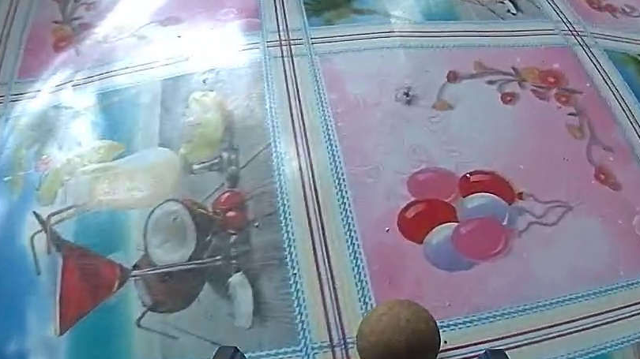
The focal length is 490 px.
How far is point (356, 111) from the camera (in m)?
0.185
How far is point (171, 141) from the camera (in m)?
0.174
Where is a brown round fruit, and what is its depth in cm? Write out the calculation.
Pixel: (397, 339)
Edge pixels: (356, 338), (440, 338)
Size in the image = 440 - 356 = 84 px
Real size: about 2.3 cm
Depth = focal length * real size / size in the image = 490 * 2.3 / 84 = 13.4 cm
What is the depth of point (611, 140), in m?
0.190
